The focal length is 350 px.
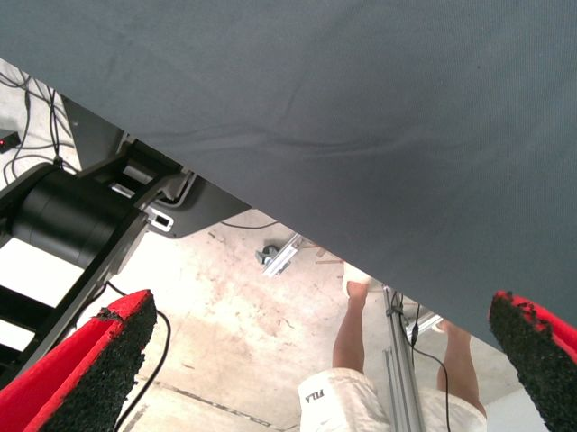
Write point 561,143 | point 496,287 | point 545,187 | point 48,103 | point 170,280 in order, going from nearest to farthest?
point 561,143, point 545,187, point 496,287, point 48,103, point 170,280

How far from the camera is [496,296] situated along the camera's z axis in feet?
0.308

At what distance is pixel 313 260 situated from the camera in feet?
5.388

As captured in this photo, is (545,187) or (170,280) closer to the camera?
(545,187)

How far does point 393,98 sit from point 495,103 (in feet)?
0.228

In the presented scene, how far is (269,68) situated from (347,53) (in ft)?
0.175

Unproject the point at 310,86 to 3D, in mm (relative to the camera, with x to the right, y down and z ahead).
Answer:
(11, -87, 240)

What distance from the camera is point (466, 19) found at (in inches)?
8.24

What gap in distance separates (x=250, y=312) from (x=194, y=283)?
0.339 metres

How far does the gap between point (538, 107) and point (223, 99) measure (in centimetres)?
21.9

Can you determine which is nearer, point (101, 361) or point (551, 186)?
point (101, 361)

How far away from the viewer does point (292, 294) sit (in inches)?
69.50

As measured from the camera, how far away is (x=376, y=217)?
0.966ft

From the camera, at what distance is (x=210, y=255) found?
1.663 metres

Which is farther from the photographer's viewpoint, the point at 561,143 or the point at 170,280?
the point at 170,280

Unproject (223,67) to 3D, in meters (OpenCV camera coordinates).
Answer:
(-0.049, -0.099, 0.236)

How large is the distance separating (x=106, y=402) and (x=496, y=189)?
0.949 feet

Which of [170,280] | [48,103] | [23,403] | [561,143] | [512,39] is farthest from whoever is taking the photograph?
[170,280]

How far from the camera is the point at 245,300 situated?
5.931 ft

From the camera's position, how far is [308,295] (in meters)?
1.764

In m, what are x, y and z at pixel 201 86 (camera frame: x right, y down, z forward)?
(-0.065, -0.088, 0.243)

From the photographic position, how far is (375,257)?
1.042 feet

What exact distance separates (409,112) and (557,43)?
0.094 meters
